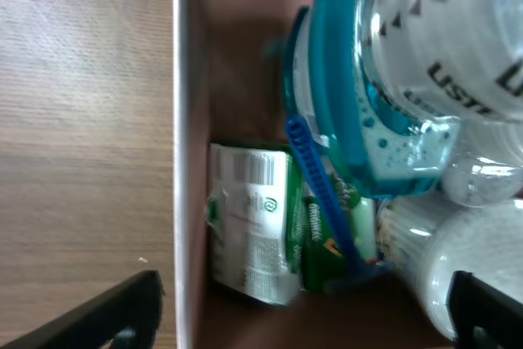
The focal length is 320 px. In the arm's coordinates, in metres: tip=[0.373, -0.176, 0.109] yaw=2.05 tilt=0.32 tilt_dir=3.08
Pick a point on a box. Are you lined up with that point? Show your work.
Box: pixel (230, 30)
Spot straight below the gripper: (281, 214)
Error right in the image ≈ -0.026 m
Error up in the image ≈ 0.101 m
Image right, in the arm's axes = (cos(yaw), sin(yaw)) = (cos(2.05), sin(2.05)) = (-0.461, 0.887)
Image up, in the arm's axes = (-sin(yaw), cos(yaw)) = (-0.887, -0.461)
Move = error right · image right + error up · image up = -0.026 · (-0.461, 0.887) + 0.101 · (-0.887, -0.461) = (-0.078, -0.070) m
Target = tip + move = (0.373, -0.176) + (-0.078, -0.070) = (0.295, -0.246) m
Length of the move = √((-0.078)² + (-0.070)²) = 0.105 m
Lined up (within 0.02 m)? 0.105 ≥ 0.02, so no
